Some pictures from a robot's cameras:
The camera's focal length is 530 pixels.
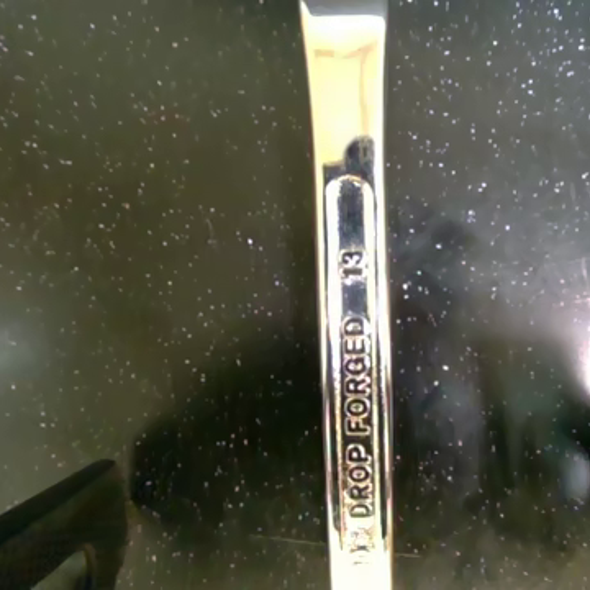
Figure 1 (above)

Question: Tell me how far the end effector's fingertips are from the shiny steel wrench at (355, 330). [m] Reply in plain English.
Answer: Straight-line range from the fingertips to the shiny steel wrench at (355, 330): 0.030 meters.

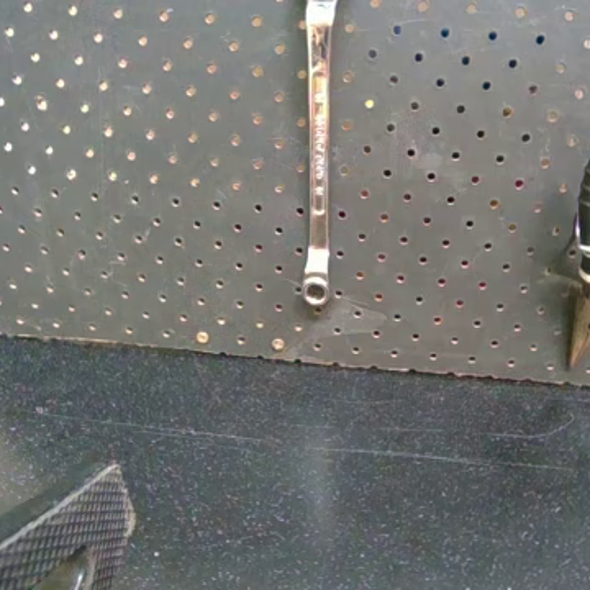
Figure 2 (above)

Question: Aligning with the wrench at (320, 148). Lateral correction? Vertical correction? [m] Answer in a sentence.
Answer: Aligning the claw with the wrench at (320, 148) in the gripper's own frame takes 0.045 meters left and 0.015 meters up.

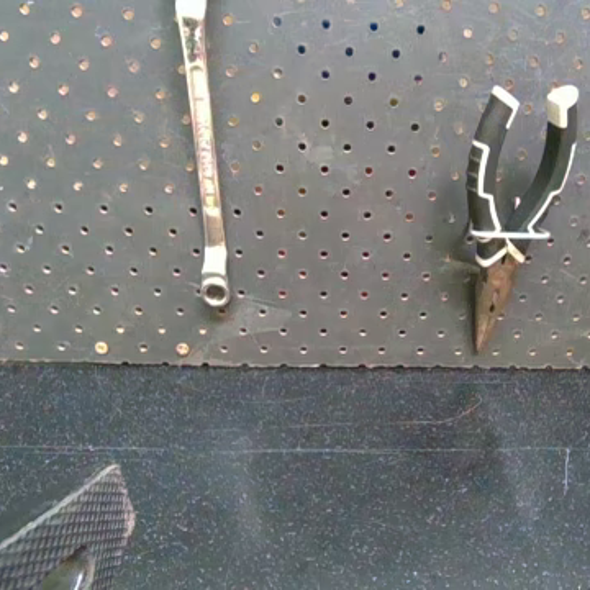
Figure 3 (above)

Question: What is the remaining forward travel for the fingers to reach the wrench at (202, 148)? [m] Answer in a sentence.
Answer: The forward offset of the wrench at (202, 148) from the gripper's fingertips along the tool axis is 0.224 meters.

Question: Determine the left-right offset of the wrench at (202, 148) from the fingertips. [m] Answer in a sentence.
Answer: The left/right displacement of the wrench at (202, 148) relative to the tool tip is 0.110 meters left.

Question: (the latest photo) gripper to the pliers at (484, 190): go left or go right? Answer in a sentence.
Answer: Compared with the jaws, the pliers at (484, 190) are off to the right.

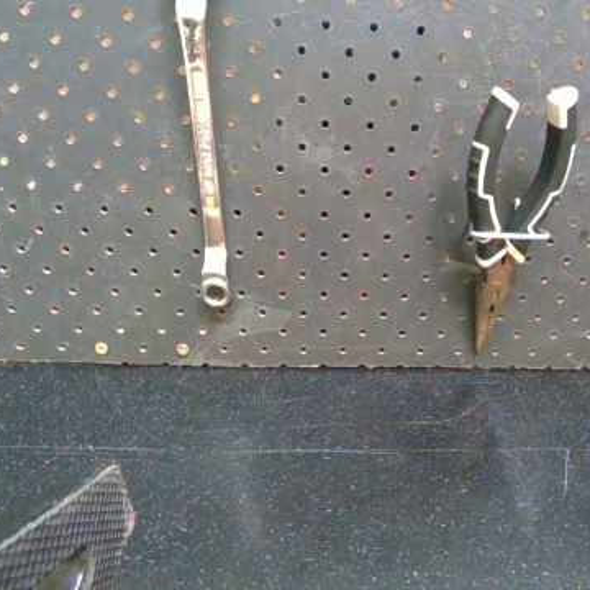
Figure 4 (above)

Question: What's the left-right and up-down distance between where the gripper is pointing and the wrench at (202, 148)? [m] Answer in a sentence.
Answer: The gripper is lined up with the wrench at (202, 148) once it moves 0.110 meters left and 0.016 meters up.

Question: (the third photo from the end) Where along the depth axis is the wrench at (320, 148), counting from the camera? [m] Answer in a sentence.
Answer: The wrench at (320, 148) sits 0.298 meters from the camera.

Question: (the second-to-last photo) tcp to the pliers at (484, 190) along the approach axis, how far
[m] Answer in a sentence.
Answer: Moving straight along its axis, the tool tip reaches the level of the pliers at (484, 190) after 0.204 meters.

